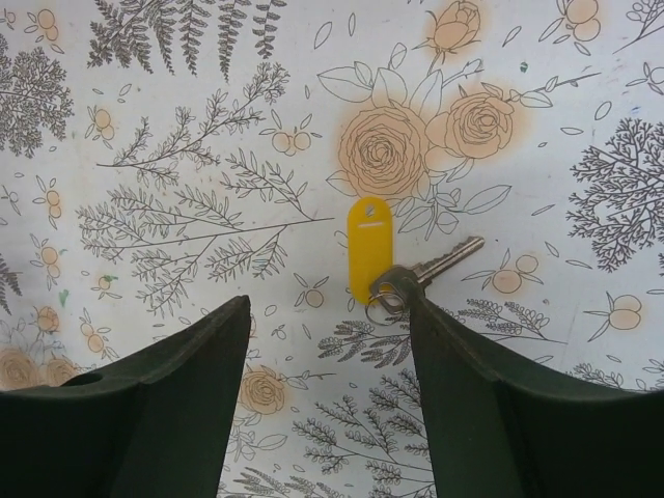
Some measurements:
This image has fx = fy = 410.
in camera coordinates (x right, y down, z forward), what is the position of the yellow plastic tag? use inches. (0.7, -0.7, 7.4)
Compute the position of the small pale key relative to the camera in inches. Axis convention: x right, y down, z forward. (1.3, 0.5, 7.3)
